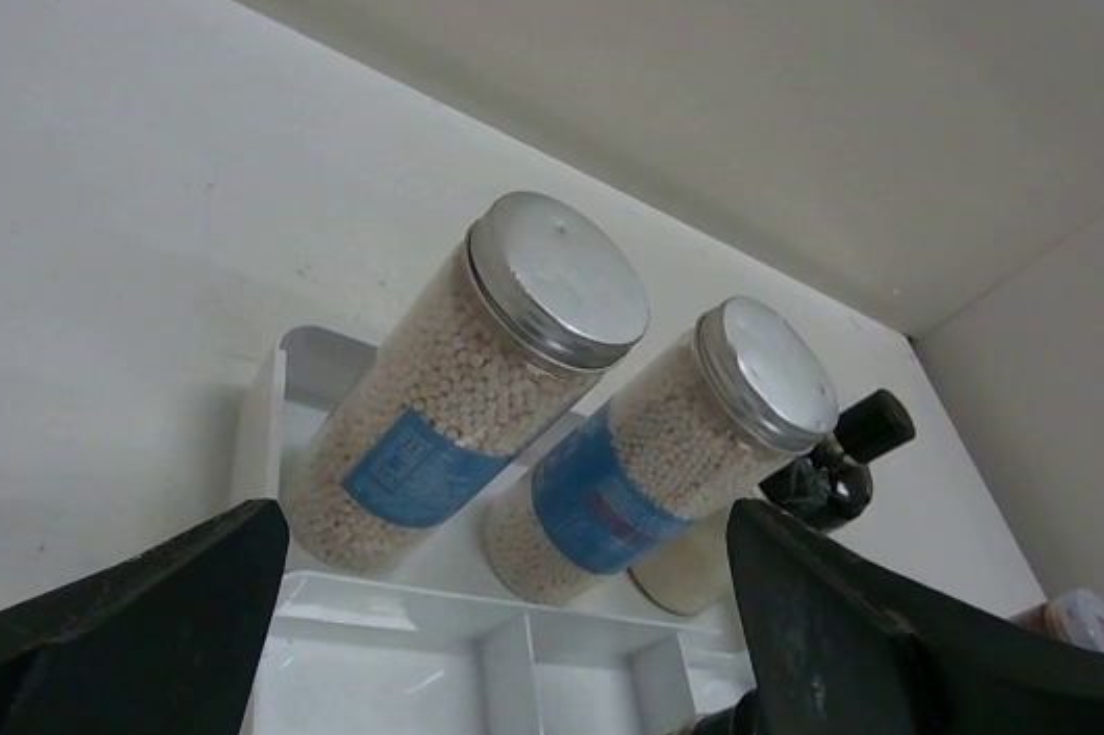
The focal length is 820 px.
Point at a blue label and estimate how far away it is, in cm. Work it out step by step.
Pixel: (596, 515)
Edge pixels: (558, 446), (640, 556)
Size in pixels = √((640 − 558)² + (556 − 446)²) = 137 px
Actual size ≈ 5.4 cm
Distance from the camera = focal length × actual size ÷ size in pixels = 820 × 5.4 ÷ 137 = 32.3 cm
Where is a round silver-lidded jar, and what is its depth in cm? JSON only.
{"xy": [536, 307], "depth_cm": 21.4}
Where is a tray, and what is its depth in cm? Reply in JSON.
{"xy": [421, 698], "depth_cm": 29.7}
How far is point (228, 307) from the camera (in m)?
0.35
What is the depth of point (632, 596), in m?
0.40
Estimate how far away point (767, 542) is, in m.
0.12
